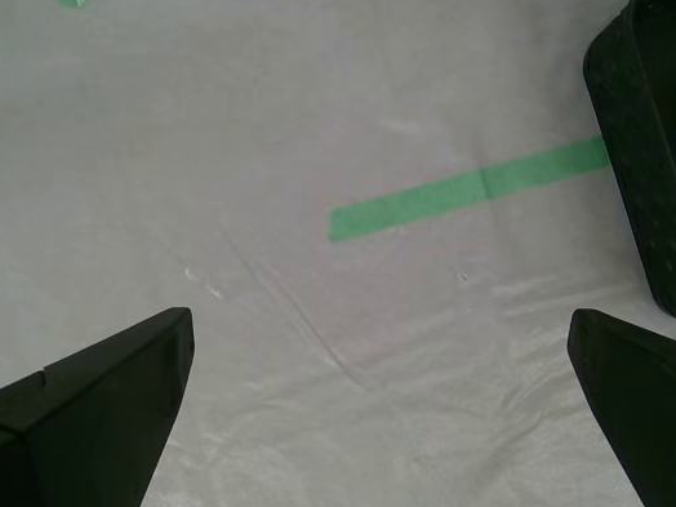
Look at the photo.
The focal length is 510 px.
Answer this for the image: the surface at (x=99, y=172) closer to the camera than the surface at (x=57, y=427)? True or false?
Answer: False
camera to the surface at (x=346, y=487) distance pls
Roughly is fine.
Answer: 30 cm
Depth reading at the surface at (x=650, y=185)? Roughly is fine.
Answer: 26 cm
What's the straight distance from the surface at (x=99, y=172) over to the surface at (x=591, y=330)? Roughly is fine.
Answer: 28 cm
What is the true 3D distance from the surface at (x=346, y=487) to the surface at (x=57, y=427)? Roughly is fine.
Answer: 26 cm
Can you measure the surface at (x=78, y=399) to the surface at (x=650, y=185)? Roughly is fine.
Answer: 28 cm
